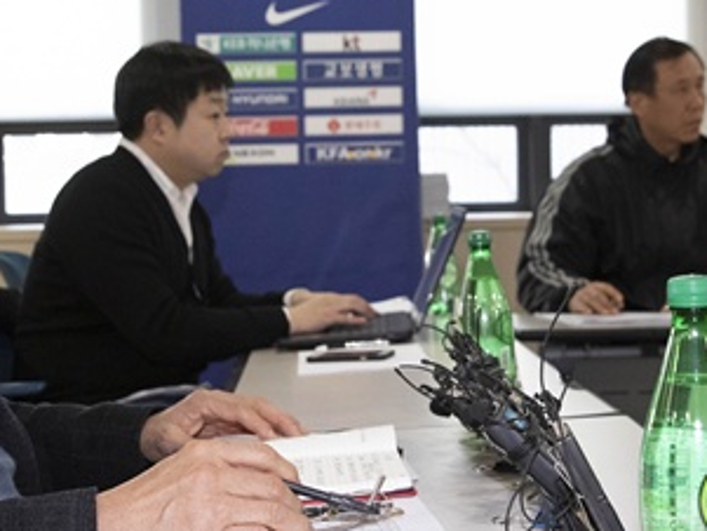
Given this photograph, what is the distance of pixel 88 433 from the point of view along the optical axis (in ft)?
6.19

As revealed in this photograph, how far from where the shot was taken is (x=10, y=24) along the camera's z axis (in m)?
7.25

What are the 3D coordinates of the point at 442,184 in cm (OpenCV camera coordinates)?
(33, -30, 527)

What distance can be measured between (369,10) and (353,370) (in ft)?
11.1

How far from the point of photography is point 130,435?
1.87 metres

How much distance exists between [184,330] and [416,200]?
9.87ft

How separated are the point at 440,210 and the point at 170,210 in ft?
5.87

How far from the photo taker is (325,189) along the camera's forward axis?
6.07 m

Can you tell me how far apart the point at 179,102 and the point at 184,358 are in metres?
0.70

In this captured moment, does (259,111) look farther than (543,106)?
No

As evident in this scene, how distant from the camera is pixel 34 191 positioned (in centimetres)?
745

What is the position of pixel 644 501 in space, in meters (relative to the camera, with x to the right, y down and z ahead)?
(0.23, 0.19, 1.13)

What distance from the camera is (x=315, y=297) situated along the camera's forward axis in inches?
141

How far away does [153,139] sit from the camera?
3579 mm

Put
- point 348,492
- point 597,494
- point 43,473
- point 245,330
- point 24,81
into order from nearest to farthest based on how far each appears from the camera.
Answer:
point 597,494
point 348,492
point 43,473
point 245,330
point 24,81

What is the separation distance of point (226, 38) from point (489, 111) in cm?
200

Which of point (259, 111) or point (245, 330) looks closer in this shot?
point (245, 330)

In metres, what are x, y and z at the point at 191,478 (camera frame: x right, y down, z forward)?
(-0.15, 0.19, 1.29)

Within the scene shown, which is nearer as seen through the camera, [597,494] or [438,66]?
[597,494]

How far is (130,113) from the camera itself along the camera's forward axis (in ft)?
11.8

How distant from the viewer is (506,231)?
7.32 m

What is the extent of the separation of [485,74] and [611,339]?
13.3ft

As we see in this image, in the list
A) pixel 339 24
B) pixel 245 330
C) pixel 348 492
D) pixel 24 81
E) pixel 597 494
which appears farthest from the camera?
pixel 24 81
